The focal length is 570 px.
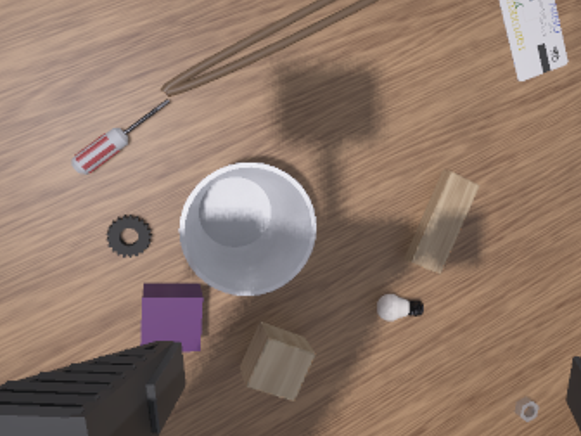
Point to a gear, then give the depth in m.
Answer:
[125, 246], 0.425 m

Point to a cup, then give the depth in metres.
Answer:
(248, 229), 0.448 metres

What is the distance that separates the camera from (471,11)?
18.19 inches

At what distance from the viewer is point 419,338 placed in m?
0.498

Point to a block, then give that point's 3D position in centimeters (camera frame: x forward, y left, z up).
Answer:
(441, 222), at (46.7, -12.8, -0.4)

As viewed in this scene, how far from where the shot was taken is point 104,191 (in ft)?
1.402

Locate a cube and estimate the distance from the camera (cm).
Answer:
(172,314), 41.0 cm

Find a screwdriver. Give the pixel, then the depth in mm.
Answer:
(108, 146), 409 mm

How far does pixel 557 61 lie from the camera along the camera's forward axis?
19.07 inches

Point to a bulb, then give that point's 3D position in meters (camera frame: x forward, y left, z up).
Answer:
(398, 307), at (0.465, -0.091, -0.074)

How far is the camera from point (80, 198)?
425 mm

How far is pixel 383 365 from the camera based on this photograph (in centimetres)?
49.5
